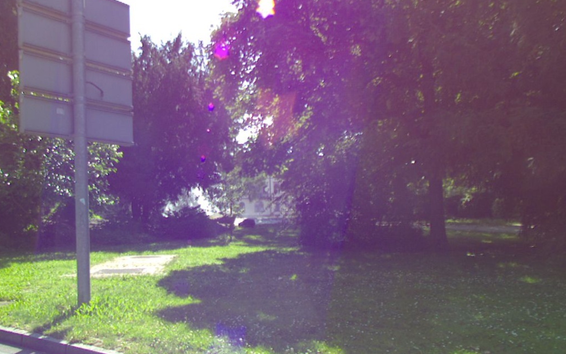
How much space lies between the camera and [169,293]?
8.73m

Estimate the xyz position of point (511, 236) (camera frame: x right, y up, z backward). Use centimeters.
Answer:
(846, -223, -2257)

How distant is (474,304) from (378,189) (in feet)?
38.7

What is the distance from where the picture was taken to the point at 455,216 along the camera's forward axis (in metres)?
44.0

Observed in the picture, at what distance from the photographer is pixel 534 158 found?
11.8 metres

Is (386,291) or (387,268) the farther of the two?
(387,268)

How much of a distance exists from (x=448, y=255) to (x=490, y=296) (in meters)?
6.35

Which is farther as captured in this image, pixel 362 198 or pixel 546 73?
pixel 362 198

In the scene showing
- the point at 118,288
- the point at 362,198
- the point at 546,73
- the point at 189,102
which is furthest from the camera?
the point at 189,102

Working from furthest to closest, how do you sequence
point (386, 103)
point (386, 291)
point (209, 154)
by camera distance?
point (209, 154), point (386, 103), point (386, 291)

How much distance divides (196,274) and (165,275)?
661 mm

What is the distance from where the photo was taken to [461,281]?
9533 mm

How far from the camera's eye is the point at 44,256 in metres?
15.9

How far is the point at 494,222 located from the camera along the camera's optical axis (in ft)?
101

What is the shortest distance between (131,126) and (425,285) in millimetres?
5270

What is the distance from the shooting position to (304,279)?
10345 millimetres

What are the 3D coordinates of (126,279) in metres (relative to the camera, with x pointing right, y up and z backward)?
(-2.96, -1.88, -10.01)

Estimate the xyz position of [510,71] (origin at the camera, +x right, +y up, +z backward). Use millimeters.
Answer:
(4396, 2006, -12018)

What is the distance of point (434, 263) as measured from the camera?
1218cm

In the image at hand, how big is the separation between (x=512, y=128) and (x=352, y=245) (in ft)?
28.4

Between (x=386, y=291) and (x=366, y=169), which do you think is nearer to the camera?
(x=386, y=291)

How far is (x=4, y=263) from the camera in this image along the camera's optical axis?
13500mm

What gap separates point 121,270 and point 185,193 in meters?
14.6
